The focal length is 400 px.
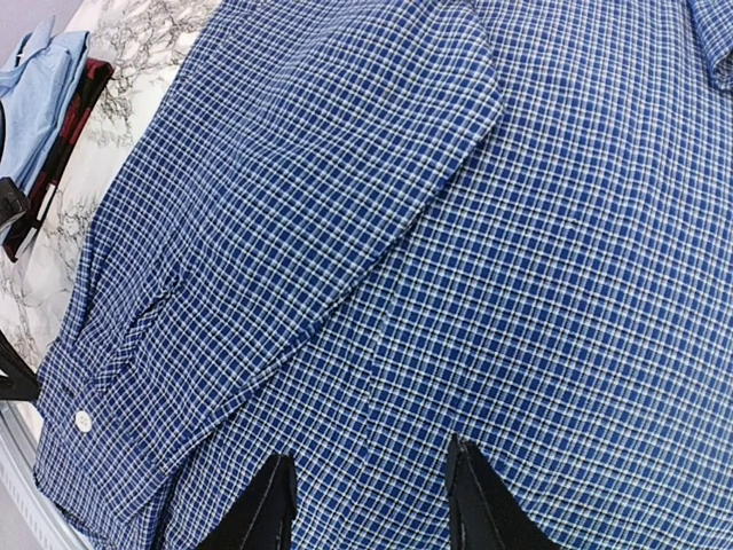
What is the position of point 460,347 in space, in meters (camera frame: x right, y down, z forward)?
(0.042, 0.030, 0.152)

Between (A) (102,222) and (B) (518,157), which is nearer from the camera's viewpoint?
(B) (518,157)

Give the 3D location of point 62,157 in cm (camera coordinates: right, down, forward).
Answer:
(-27.8, -10.8, 29.0)

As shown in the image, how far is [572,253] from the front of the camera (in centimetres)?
14.5

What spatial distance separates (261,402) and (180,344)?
5.0 centimetres

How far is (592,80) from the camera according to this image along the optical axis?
5.93 inches

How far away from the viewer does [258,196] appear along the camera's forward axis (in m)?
0.183

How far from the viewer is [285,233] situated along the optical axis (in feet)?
0.578

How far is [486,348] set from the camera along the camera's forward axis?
0.149 metres

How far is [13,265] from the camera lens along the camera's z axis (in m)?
0.309

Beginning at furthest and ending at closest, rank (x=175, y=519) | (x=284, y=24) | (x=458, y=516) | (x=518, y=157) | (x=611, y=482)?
(x=284, y=24) → (x=175, y=519) → (x=518, y=157) → (x=611, y=482) → (x=458, y=516)

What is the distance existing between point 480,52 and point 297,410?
7.52 inches

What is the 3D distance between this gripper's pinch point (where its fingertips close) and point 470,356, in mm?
74

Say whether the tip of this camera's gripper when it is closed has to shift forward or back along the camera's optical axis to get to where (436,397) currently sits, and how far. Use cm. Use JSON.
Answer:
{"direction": "forward", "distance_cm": 5.9}

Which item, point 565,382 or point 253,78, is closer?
point 565,382

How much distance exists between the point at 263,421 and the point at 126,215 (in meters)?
0.145

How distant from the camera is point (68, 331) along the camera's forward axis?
20.2 cm

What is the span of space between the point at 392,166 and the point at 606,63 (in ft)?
0.407

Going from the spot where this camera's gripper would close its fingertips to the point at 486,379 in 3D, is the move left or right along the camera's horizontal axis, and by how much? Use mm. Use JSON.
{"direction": "right", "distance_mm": 50}

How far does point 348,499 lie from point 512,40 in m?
0.234

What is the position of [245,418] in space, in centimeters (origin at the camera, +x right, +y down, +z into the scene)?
(-5.4, 7.1, 17.6)

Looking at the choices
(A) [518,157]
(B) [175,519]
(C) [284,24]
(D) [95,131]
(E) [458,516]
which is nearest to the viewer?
(E) [458,516]

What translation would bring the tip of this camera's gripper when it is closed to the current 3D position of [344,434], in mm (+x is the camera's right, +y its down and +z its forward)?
(-7, 19, 70)

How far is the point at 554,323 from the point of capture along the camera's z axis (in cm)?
14.3

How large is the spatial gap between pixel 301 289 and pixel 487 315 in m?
0.079

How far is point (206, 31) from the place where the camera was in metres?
0.215
